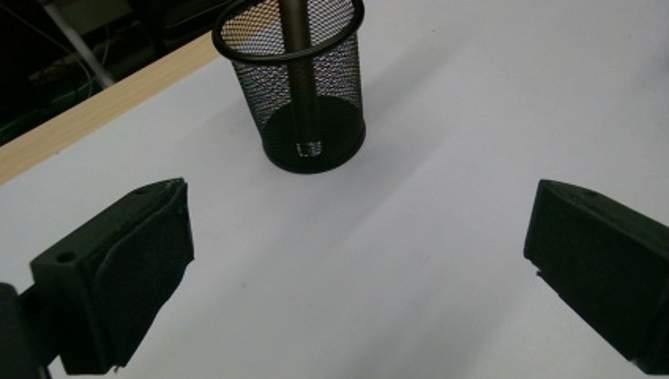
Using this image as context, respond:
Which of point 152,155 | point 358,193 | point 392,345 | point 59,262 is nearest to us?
point 59,262

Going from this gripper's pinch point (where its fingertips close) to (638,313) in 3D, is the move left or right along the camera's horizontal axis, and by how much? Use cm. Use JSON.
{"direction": "right", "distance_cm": 4.8}

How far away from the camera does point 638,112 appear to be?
25.2 cm

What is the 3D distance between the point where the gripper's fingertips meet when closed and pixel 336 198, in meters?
0.127

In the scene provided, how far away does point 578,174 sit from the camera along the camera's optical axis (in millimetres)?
226

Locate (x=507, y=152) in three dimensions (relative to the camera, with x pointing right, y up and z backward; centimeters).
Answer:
(12.4, 2.7, -24.4)

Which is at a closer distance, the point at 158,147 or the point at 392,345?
the point at 392,345

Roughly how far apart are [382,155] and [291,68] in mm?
103

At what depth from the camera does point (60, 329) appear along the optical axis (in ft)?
0.196

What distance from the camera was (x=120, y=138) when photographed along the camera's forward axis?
30.5 cm

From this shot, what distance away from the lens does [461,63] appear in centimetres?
30.9

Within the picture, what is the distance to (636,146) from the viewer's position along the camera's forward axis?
0.769ft

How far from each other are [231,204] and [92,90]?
1.649m

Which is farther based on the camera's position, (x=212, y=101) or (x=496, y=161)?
(x=212, y=101)

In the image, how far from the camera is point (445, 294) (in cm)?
19.1

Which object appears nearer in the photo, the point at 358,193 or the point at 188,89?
the point at 358,193

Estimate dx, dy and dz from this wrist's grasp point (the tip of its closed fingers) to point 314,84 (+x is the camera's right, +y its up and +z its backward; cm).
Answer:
(-2.1, 6.2, -8.3)

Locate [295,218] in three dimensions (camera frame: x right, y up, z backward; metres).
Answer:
(-0.026, -0.020, -0.232)

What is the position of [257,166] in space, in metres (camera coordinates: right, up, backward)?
(-0.059, 0.018, -0.265)

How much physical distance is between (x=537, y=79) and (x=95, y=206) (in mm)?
369

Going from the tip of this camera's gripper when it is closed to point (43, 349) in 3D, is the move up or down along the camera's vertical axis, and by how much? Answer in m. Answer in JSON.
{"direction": "down", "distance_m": 0.025}

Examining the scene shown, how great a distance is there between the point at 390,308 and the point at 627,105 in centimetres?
24.1

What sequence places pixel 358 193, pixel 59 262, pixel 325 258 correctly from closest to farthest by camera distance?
pixel 59 262, pixel 325 258, pixel 358 193

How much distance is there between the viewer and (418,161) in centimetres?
24.9

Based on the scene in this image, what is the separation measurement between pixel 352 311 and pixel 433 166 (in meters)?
0.117

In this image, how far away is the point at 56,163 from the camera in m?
0.296

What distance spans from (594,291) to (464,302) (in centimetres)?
12.1
